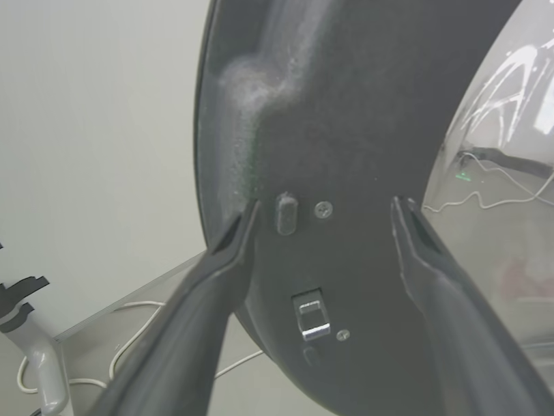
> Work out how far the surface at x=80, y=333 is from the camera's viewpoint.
It's about 93.0 cm away.
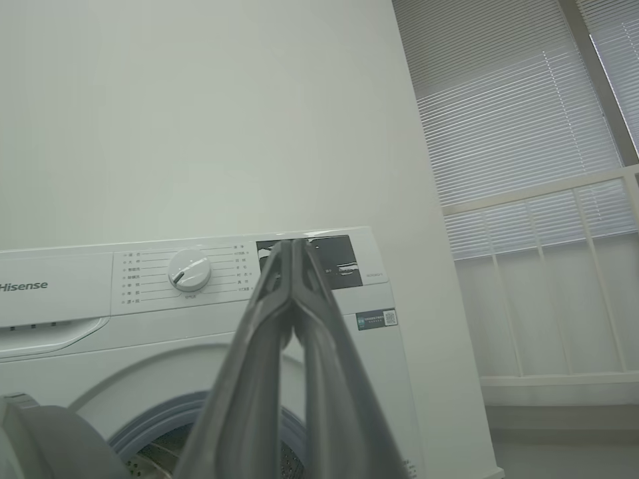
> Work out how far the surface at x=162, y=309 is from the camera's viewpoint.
It's about 41.2 cm away.
